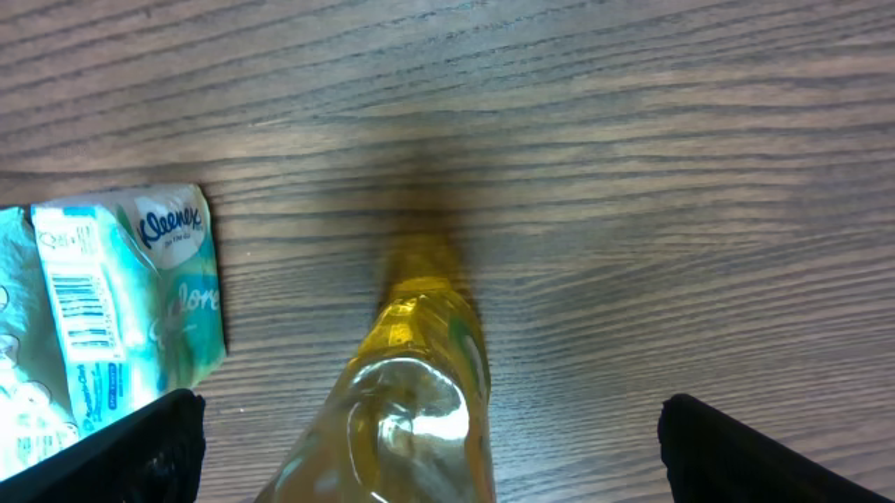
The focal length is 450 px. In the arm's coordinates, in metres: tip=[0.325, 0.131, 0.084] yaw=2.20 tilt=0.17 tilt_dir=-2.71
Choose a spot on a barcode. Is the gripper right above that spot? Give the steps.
Barcode: at (86, 309)
Spot straight below the gripper: (436, 278)
Error right in the picture ≈ -0.102 m
Error up in the picture ≈ 0.008 m, ignoring height (the point only appears below the landing spot because of the viewpoint)
Picture right, in the arm's axes = (cos(yaw), sin(yaw)) = (cos(2.20), sin(2.20)) = (-0.589, 0.808)
Picture up, in the arm's axes = (-sin(yaw), cos(yaw)) = (-0.808, -0.589)
Move = error right · picture right + error up · picture up = -0.102 · (-0.589, 0.808) + 0.008 · (-0.808, -0.589) = (0.054, -0.087) m
New position = tip + move = (0.325, 0.131) + (0.054, -0.087) = (0.379, 0.044) m
Distance to move = √(0.054² + (-0.087)²) = 0.102 m
Lined up (within 0.02 m)? 0.102 ≥ 0.02, so no
